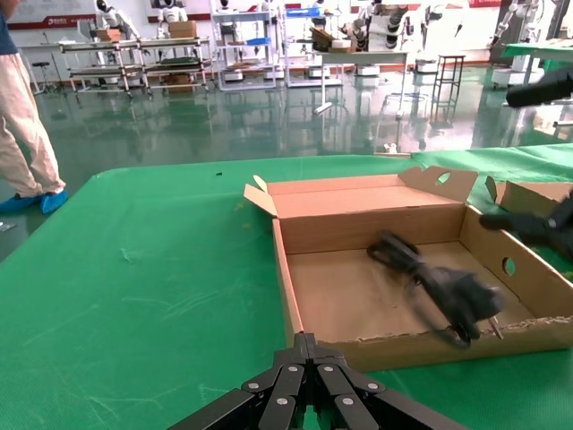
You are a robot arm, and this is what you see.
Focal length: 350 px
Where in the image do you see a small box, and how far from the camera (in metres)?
(x=358, y=296), 0.38 metres
